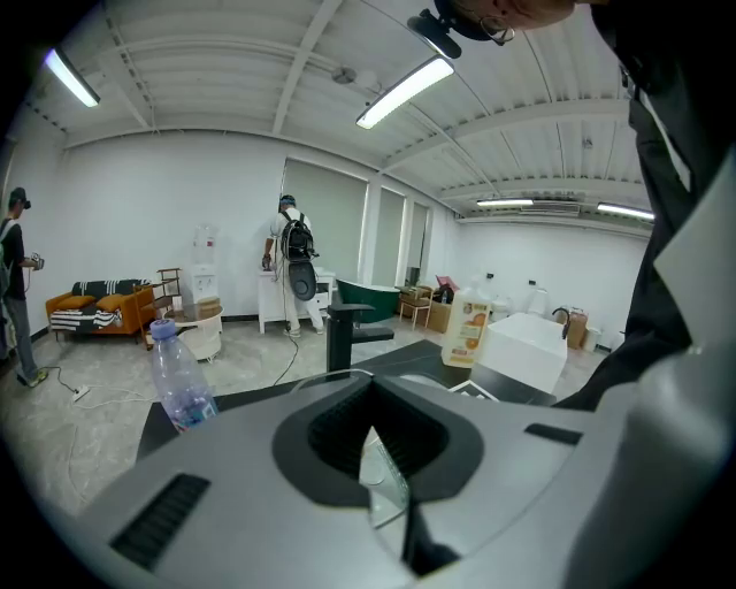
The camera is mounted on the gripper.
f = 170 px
Please give distance of the black faucet at pixel x=346, y=335 from the spot at pixel x=358, y=134.
Answer: 2.94 m.
Please give distance of the spot at pixel x=419, y=142 from the soap jug at pixel x=466, y=335.
Answer: 2.92 m.
Please give distance of the spot at pixel x=236, y=251 from the spot at pixel x=522, y=336.
Answer: 3.46 m.
Please give distance of the spot at pixel x=499, y=249 from the spot at pixel x=488, y=176.
Answer: 2.16 m.
Find the distance between the soap jug at pixel x=466, y=335 and the camera.
Answer: 0.44 m.
Depth estimate for the spot at pixel x=419, y=142, please.
Answer: 2.07 m.
The black faucet at pixel x=346, y=335 is it farther from camera than the spot at pixel x=522, y=336?
Answer: No.
